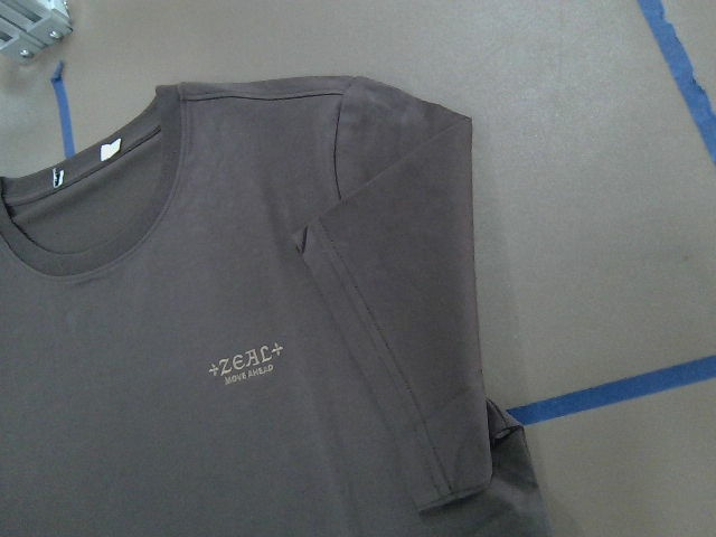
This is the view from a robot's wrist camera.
Distance of the spot at pixel column 558, row 458 from the lens, in cm?

Its depth is about 26.0 centimeters.

Estimate the distance from the camera to the spot at pixel column 546, row 272. Use cm.

It's 27.6 centimeters away.

Camera distance of the spot at pixel column 562, row 281, in cm?

Looks like 27.2 centimeters.

please estimate depth for the spot at pixel column 83, row 64
Use cm.

Looks like 41.9 centimeters.

